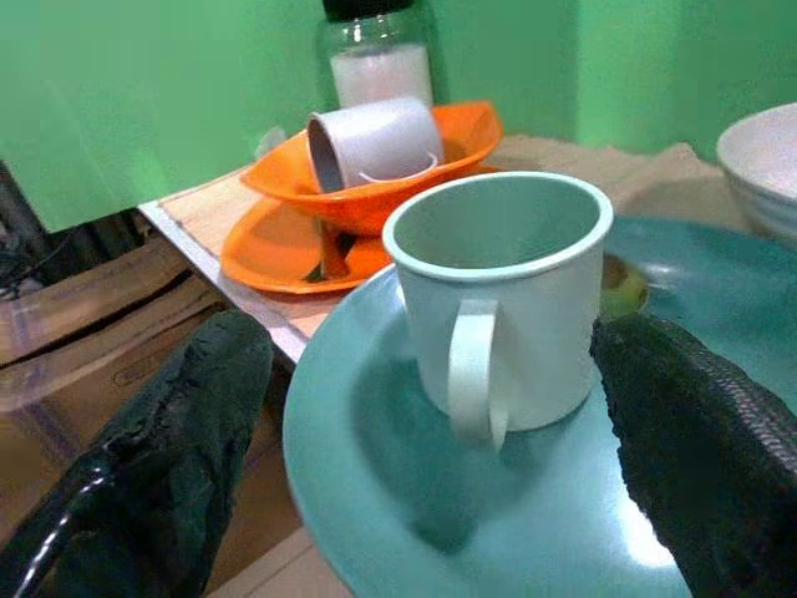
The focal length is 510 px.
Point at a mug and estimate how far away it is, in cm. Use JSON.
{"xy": [499, 305], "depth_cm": 15.7}
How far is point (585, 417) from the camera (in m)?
0.19
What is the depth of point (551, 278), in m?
0.16
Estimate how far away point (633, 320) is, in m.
0.09
